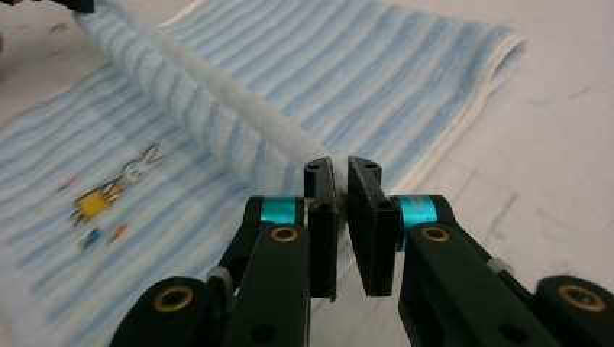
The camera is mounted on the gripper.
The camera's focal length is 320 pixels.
Which one's further back, the towel at pixel column 326, row 65 or point column 413, row 291?
Answer: towel at pixel column 326, row 65
Estimate how far from the lens point column 354, row 197 is. In millimeters, please. Leave out the unit.
Answer: 96
Point column 569, row 216 further away than point column 419, row 210?
Answer: Yes.
What's the 3D distance point column 480, row 169 to point column 569, row 216? In millimeters, please. Leave out the unit.
Answer: 40
Distance from the towel at pixel column 326, row 65 to point column 413, row 291? In millimeters, please. Leave out the unit.
Answer: 183
Need depth of point column 290, row 284 from the camera. In millimeters, please. Leave out the unit.
Answer: 56
Measure the straight-line distance from point column 354, row 197 to point column 290, row 284. In millimeters, please. Leave out the unit.
Answer: 45
What depth does the camera see point column 390, row 166 at? In millimeters, please. Leave out the unit.
Answer: 163
